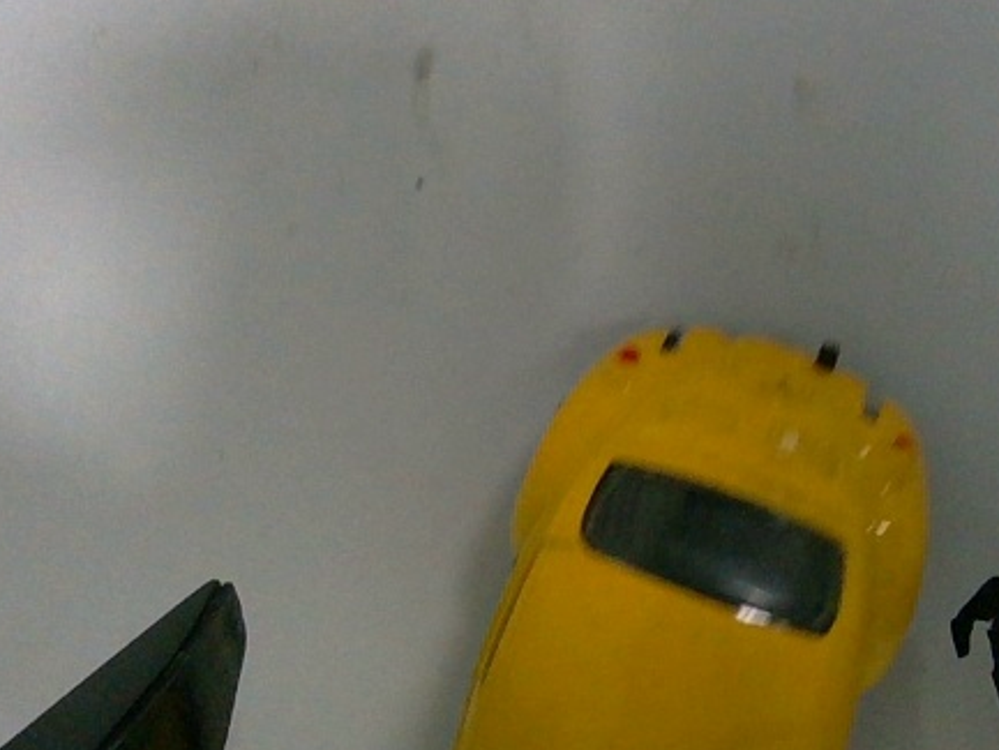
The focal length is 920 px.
Please say distance from gripper finger tip until the yellow beetle toy near <702, 705>. Answer in centimeters. -> around 2.1 centimeters
